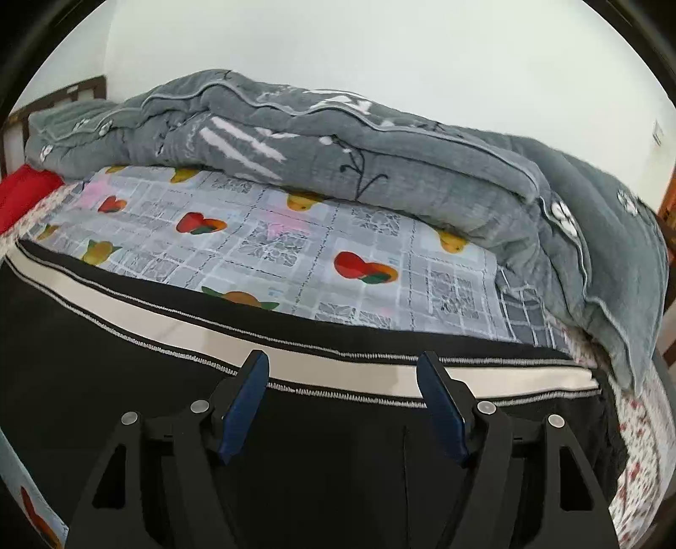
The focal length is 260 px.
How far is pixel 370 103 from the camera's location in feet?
1.24

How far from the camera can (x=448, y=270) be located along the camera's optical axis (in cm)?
36.3

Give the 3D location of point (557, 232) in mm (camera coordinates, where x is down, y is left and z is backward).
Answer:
(-96, -367, -328)

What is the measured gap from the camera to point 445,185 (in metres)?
0.33

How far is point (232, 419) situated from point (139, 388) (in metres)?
0.15

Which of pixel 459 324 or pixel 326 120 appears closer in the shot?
pixel 459 324

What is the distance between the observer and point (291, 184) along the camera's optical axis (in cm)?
37.4

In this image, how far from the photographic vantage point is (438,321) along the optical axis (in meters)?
0.29

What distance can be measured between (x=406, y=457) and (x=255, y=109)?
50.8 cm

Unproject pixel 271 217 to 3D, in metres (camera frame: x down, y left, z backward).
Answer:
(-0.103, 0.105, -0.363)

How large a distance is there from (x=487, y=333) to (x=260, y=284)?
27.8 cm

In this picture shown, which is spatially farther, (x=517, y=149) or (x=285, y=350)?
(x=517, y=149)

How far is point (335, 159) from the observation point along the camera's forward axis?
0.34m

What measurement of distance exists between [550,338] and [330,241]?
35.5cm

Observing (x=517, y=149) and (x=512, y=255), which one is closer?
(x=512, y=255)

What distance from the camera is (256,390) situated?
9.6 cm

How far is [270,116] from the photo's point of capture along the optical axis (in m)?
0.34
